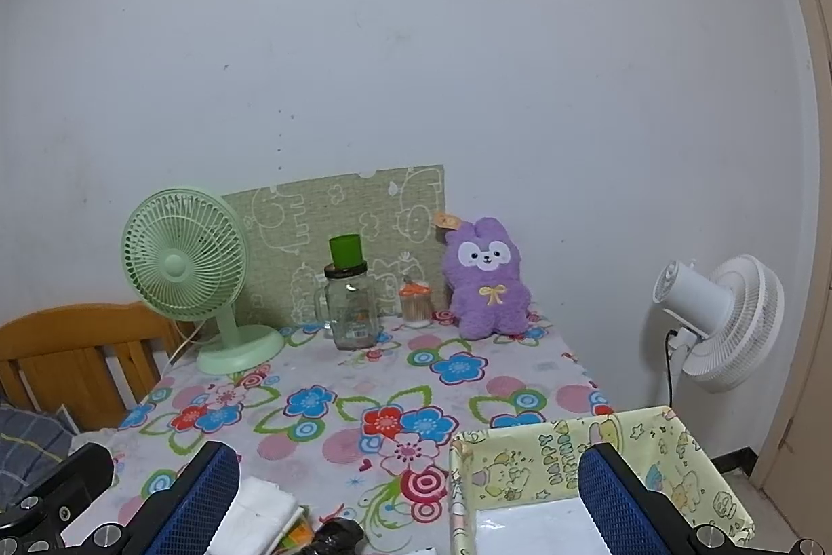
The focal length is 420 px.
Q1. A tray lid slides in from the camera's right side. Which is hidden first: the white floor fan or the purple plush?
A1. the white floor fan

Q2. If every pixel's x is replaced by image width minus x, does the white floor fan then sit to the right or left of the purple plush?
A2. left

